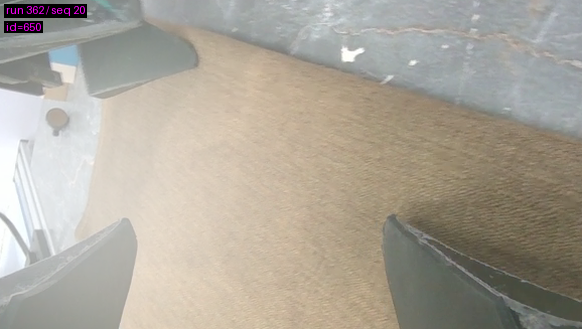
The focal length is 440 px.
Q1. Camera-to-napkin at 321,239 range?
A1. 0.19 m.

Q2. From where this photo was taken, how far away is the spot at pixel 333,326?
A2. 0.18 m.

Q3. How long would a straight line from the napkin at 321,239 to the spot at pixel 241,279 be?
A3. 0.06 m.

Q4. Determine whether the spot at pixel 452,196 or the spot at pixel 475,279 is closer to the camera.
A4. The spot at pixel 475,279.

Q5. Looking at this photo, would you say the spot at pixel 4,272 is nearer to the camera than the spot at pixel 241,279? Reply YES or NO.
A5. NO.

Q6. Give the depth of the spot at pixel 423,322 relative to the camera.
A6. 0.11 m.

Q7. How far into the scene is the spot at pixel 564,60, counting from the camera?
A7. 0.13 m.

